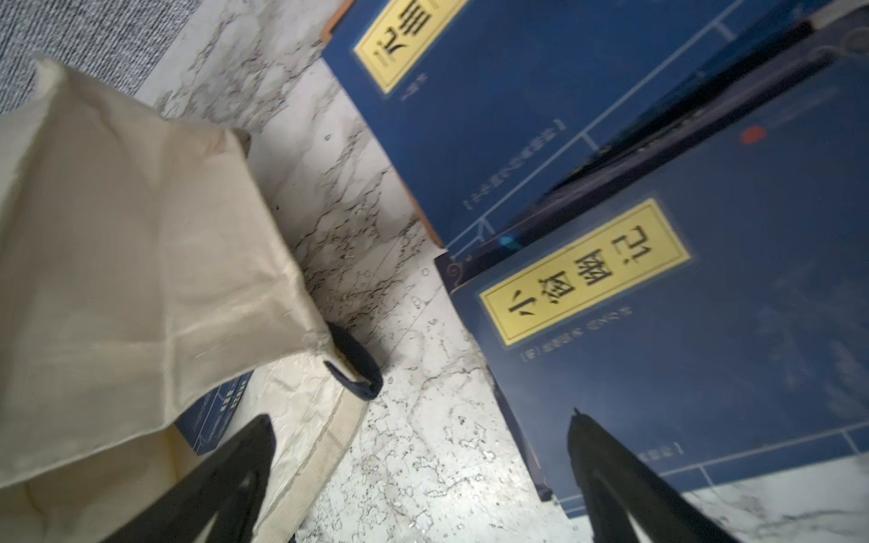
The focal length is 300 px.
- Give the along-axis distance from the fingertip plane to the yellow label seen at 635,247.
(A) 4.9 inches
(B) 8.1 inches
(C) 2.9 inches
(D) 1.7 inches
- C
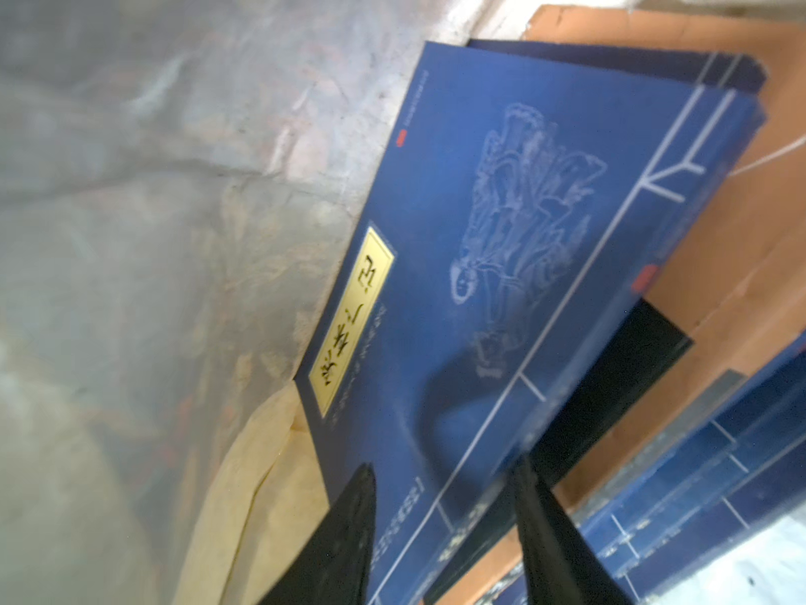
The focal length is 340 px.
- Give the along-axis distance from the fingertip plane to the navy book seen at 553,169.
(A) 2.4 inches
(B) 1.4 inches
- B
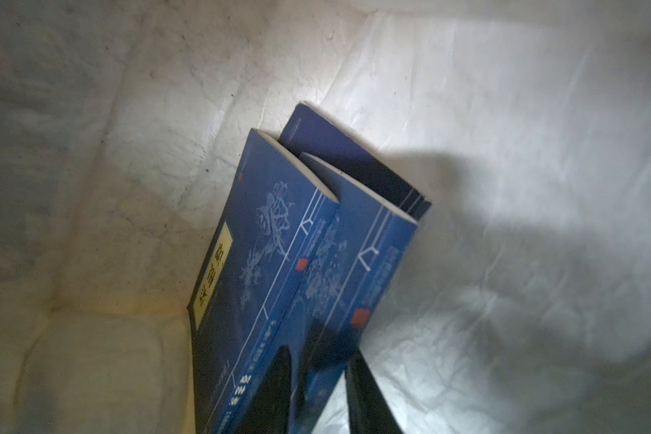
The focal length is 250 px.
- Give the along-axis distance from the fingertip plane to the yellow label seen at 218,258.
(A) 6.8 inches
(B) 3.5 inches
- B
